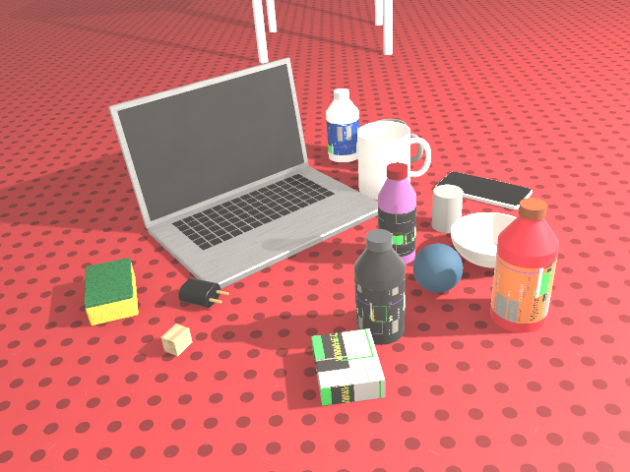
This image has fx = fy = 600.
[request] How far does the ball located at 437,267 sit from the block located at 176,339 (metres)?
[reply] 0.344 m
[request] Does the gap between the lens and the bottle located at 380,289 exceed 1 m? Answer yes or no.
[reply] No.
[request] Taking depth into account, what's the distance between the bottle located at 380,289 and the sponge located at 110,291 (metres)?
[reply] Approximately 0.374 m.
